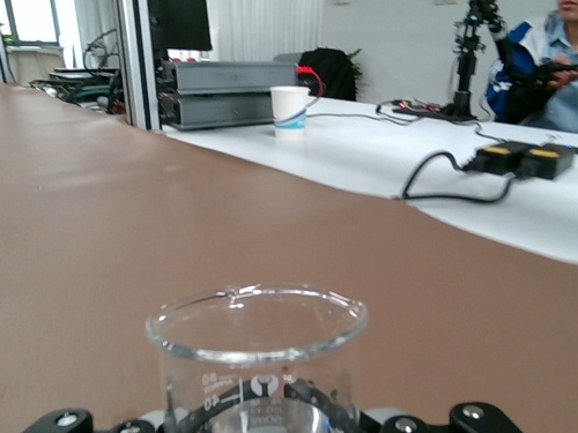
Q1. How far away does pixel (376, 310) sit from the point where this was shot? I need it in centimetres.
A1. around 26.4 cm

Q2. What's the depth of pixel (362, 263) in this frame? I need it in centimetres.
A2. around 31.9 cm

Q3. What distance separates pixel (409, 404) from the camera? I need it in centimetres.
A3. around 19.3 cm

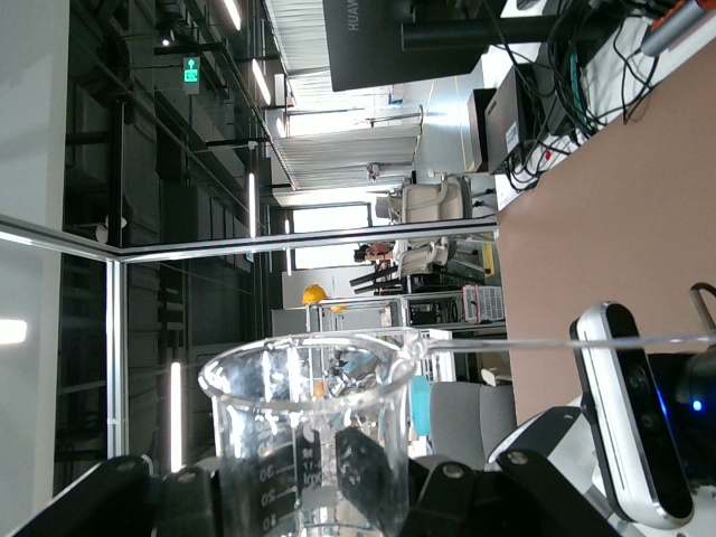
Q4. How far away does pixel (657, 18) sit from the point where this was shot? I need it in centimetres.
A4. around 53.5 cm

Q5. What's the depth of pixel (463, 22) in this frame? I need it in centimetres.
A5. around 68.0 cm

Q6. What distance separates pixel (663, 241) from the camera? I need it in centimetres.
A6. around 58.7 cm

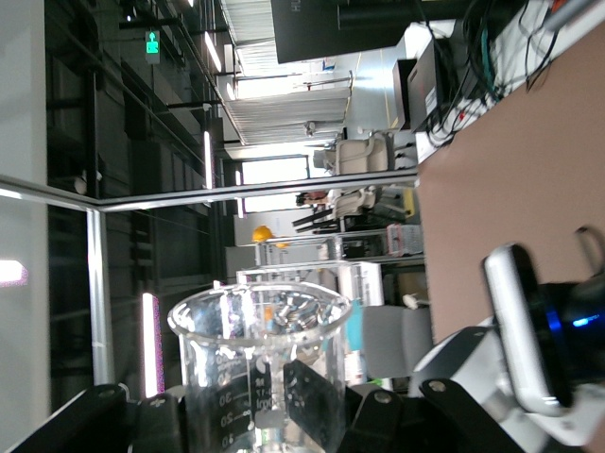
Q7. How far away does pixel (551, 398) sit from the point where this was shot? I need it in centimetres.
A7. around 20.8 cm

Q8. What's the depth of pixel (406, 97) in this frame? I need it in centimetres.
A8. around 119.9 cm

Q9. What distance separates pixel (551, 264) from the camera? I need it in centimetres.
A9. around 63.1 cm

